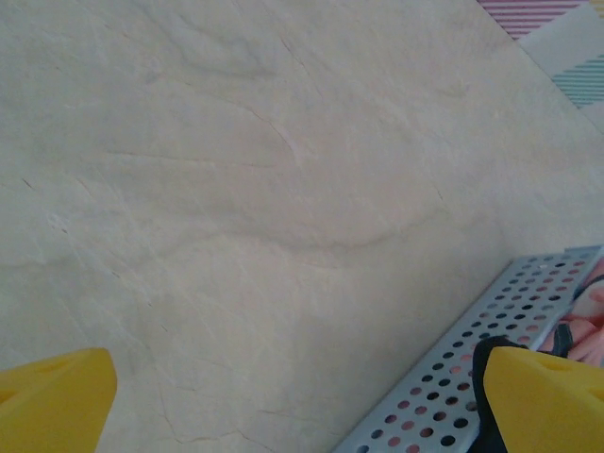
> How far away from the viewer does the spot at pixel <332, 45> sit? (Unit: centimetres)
~29.2 centimetres
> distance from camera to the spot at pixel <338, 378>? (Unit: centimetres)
~25.7 centimetres
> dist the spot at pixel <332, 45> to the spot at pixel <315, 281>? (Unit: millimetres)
~185 millimetres
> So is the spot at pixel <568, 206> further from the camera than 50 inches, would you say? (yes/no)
no
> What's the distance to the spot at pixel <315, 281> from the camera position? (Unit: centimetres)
~25.7 centimetres
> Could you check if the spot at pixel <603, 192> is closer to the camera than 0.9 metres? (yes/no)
yes
